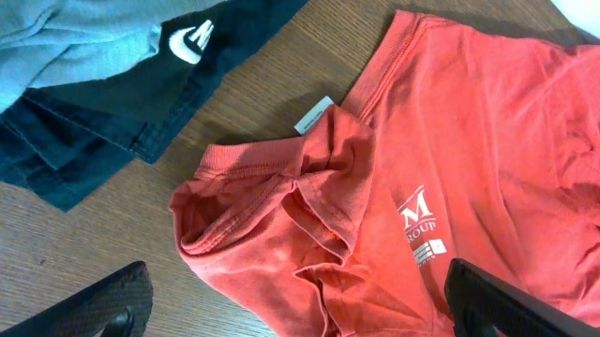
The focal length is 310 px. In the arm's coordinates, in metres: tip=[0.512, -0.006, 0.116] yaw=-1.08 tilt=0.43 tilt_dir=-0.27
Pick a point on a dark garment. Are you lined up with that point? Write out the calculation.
Dark garment: at (69, 143)
Where the gripper would land: (251, 200)
Error right in the picture ≈ -0.093 m
Error up in the picture ≈ 0.036 m
Picture right, in the arm's axes = (cos(yaw), sin(yaw)) = (cos(-1.08), sin(-1.08)) = (0.471, -0.882)
Picture up, in the arm's axes = (-sin(yaw), cos(yaw)) = (0.882, 0.471)
Move = error right × picture right + error up × picture up = -0.093 × (0.471, -0.882) + 0.036 × (0.882, 0.471) = (-0.012, 0.099) m
Target = tip + move = (0.512, -0.006) + (-0.012, 0.099) = (0.500, 0.093) m
Length of the move = √((-0.012)² + 0.099²) = 0.100 m
Lined up (within 0.02 m)? 0.100 ≥ 0.02, so no
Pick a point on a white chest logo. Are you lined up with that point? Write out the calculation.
White chest logo: at (199, 37)
Where the gripper would land: (251, 200)
Error right in the picture ≈ -0.027 m
Error up in the picture ≈ 0.089 m
Picture right, in the arm's axes = (cos(yaw), sin(yaw)) = (cos(-1.08), sin(-1.08)) = (0.471, -0.882)
Picture up, in the arm's axes = (-sin(yaw), cos(yaw)) = (0.882, 0.471)
Move = error right × picture right + error up × picture up = -0.027 × (0.471, -0.882) + 0.089 × (0.882, 0.471) = (0.066, 0.066) m
Target = tip + move = (0.512, -0.006) + (0.066, 0.066) = (0.578, 0.060) m
Length of the move = √(0.066² + 0.066²) = 0.093 m
Lined up (within 0.02 m)? 0.093 ≥ 0.02, so no
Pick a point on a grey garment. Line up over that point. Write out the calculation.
Grey garment: at (73, 41)
Where the gripper would land: (251, 200)
Error right in the picture ≈ -0.073 m
Error up in the picture ≈ 0.078 m
Picture right, in the arm's axes = (cos(yaw), sin(yaw)) = (cos(-1.08), sin(-1.08)) = (0.471, -0.882)
Picture up, in the arm's axes = (-sin(yaw), cos(yaw)) = (0.882, 0.471)
Move = error right × picture right + error up × picture up = -0.073 × (0.471, -0.882) + 0.078 × (0.882, 0.471) = (0.034, 0.101) m
Target = tip + move = (0.512, -0.006) + (0.034, 0.101) = (0.546, 0.095) m
Length of the move = √(0.034² + 0.101²) = 0.107 m
Already lined up (within 0.02 m)? 0.107 ≥ 0.02, so no
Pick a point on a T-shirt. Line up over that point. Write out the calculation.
T-shirt: at (438, 172)
Where the gripper would land: (251, 200)
Error right in the picture ≈ 0.159 m
Error up in the picture ≈ 0.008 m
Picture right, in the arm's axes = (cos(yaw), sin(yaw)) = (cos(-1.08), sin(-1.08)) = (0.471, -0.882)
Picture up, in the arm's axes = (-sin(yaw), cos(yaw)) = (0.882, 0.471)
Move = error right × picture right + error up × picture up = 0.159 × (0.471, -0.882) + 0.008 × (0.882, 0.471) = (0.082, -0.136) m
Target = tip + move = (0.512, -0.006) + (0.082, -0.136) = (0.594, -0.142) m
Length of the move = √(0.082² + (-0.136)²) = 0.159 m
Already lined up (within 0.02 m)? 0.159 ≥ 0.02, so no
